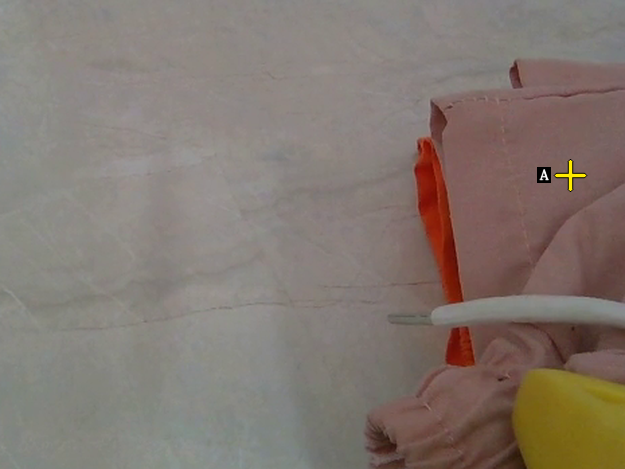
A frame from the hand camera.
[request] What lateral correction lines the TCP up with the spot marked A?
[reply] Right by 92 mm
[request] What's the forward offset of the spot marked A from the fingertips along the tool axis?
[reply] 70 mm
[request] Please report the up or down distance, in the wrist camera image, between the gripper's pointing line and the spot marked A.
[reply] Up by 14 mm
